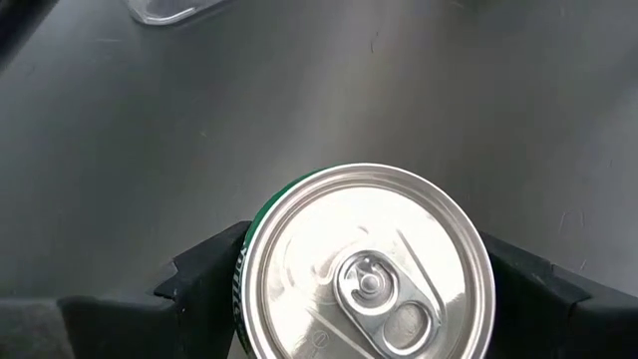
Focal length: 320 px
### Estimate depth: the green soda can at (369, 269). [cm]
7.2 cm.

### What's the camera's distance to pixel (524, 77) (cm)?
21.4 cm.

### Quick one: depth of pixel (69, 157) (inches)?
7.9 in.

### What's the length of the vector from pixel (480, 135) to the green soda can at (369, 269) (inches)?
6.6 in.

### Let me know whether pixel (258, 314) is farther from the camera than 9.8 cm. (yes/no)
No.

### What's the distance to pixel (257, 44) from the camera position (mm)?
222 mm.

